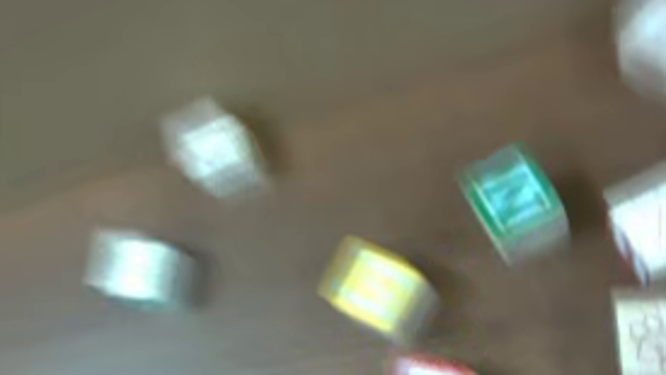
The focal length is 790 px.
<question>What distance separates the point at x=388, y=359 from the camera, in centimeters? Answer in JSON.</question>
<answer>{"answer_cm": 36.2}</answer>
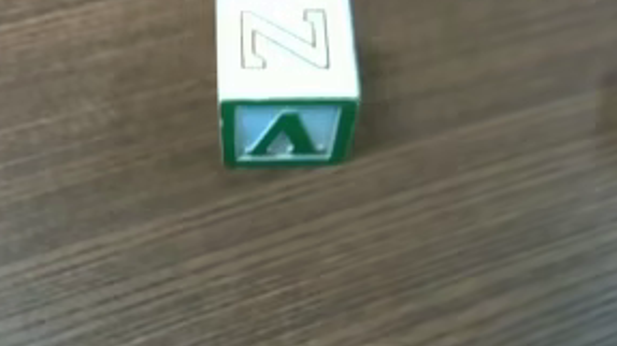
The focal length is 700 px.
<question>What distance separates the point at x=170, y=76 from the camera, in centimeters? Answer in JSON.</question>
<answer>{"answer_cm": 18.6}</answer>
